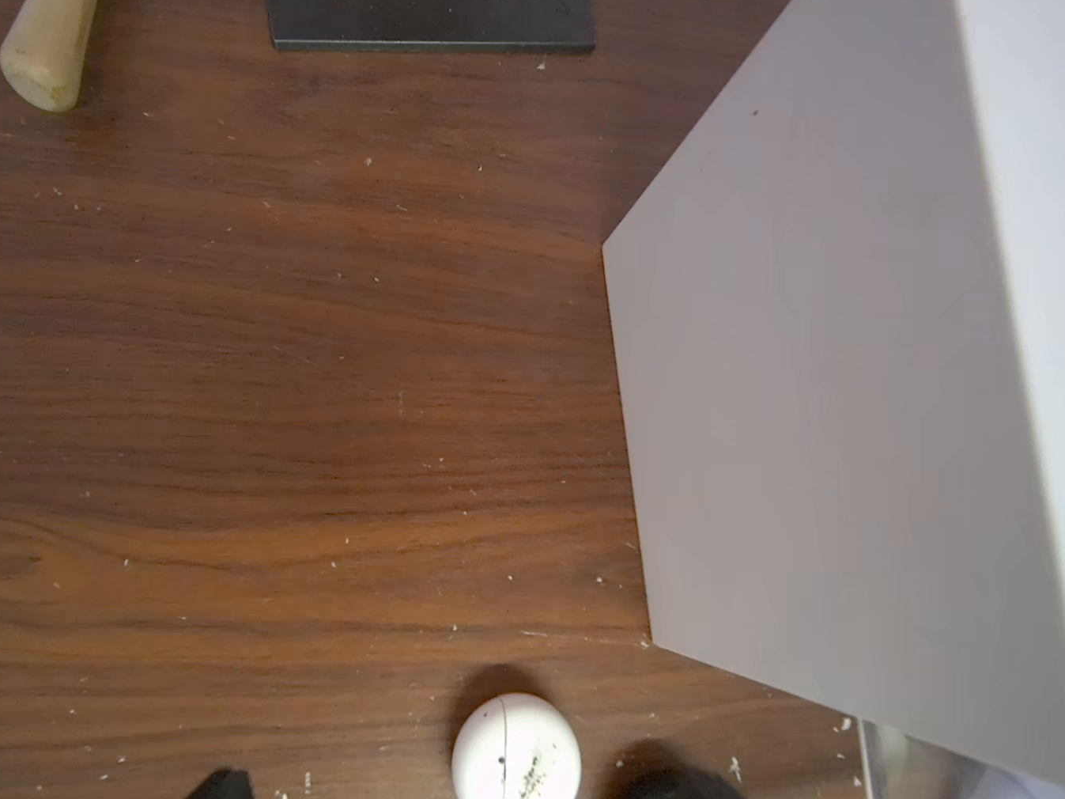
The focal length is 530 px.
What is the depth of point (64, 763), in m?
0.19
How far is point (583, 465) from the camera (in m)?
0.23
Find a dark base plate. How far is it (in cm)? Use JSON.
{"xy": [334, 5], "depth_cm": 22.6}
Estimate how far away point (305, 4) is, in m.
0.22
